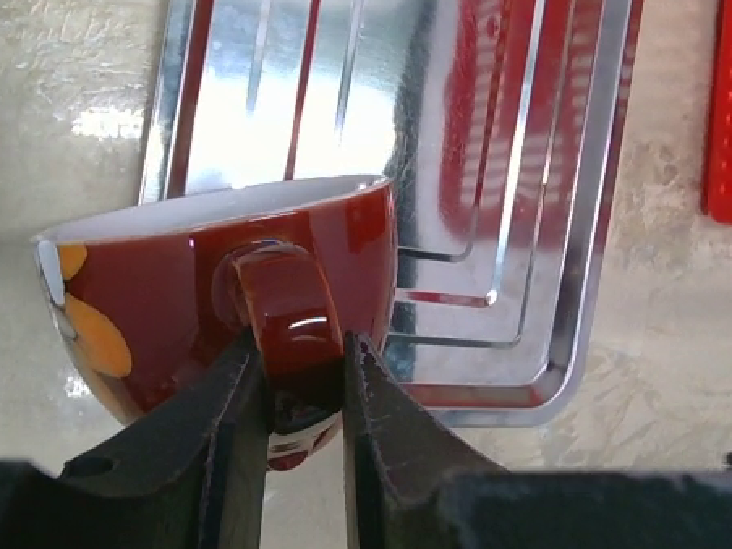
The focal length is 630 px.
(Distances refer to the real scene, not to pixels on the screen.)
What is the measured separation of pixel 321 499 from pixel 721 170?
1.022 ft

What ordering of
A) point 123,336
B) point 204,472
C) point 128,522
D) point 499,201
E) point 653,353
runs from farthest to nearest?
point 653,353 > point 499,201 > point 123,336 > point 204,472 > point 128,522

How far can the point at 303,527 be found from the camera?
31.5cm

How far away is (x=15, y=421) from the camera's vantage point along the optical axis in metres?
0.249

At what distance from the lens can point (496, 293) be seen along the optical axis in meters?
0.350

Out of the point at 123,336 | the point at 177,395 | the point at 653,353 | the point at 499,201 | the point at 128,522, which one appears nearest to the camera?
the point at 128,522

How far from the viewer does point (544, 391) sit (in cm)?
37.2

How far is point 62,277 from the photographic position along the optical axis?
0.142 metres

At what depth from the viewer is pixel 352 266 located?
164 millimetres

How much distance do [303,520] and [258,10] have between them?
24.1 centimetres

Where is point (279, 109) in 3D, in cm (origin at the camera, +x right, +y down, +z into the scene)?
(-3.9, -7.4, 28.0)

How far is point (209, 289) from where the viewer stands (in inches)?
5.48

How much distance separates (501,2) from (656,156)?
0.483 feet

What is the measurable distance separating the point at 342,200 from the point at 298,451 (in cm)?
6.3

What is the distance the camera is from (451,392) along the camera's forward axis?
344mm

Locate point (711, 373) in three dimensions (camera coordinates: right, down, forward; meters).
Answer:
(0.239, 0.068, 0.446)

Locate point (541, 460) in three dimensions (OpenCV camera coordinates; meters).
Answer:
(0.104, 0.110, 0.383)

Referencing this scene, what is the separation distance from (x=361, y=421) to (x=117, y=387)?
0.264ft

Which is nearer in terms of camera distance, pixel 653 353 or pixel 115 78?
pixel 115 78

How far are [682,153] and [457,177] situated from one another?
0.575 ft

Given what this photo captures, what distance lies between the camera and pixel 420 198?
1.051 feet

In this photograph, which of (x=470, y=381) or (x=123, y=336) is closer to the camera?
(x=123, y=336)

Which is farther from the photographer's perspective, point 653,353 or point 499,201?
point 653,353
